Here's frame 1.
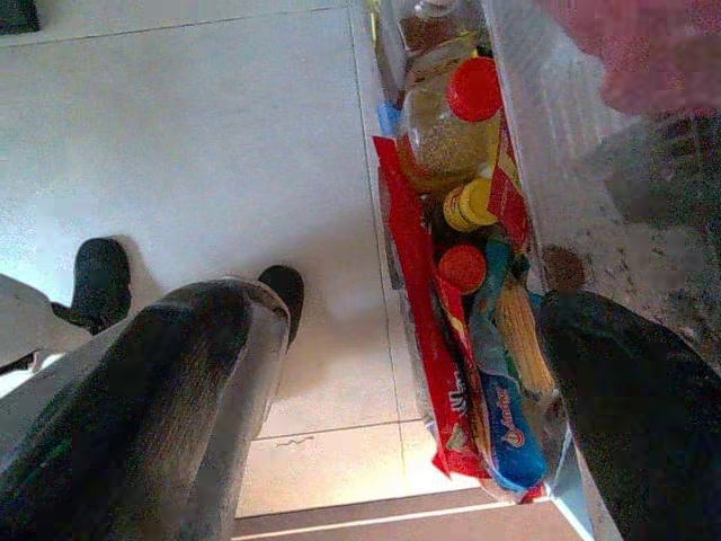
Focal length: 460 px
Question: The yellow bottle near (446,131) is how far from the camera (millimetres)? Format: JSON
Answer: {"value_mm": 307}

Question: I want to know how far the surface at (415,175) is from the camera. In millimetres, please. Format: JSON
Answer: {"value_mm": 339}

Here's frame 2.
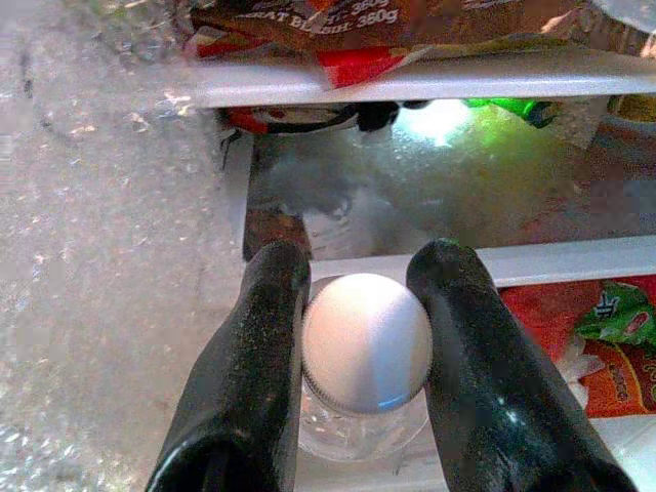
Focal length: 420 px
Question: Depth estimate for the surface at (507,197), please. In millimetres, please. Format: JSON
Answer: {"value_mm": 448}

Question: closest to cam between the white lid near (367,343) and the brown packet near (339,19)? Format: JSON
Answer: {"value": "white lid"}

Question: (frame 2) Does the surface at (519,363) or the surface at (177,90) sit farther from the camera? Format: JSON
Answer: {"value": "surface at (177,90)"}

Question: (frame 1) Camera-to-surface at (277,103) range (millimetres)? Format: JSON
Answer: {"value_mm": 623}

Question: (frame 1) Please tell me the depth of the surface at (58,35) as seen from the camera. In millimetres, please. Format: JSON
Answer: {"value_mm": 612}

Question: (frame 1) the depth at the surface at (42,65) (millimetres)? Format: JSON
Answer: {"value_mm": 617}

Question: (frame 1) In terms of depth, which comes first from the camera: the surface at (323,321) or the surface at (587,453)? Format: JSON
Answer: {"value": "surface at (587,453)"}

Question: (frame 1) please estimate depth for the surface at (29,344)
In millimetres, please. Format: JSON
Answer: {"value_mm": 395}

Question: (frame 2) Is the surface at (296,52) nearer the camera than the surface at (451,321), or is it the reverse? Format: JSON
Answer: {"value": "surface at (451,321)"}

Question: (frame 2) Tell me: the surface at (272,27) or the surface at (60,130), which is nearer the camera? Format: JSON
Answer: {"value": "surface at (60,130)"}

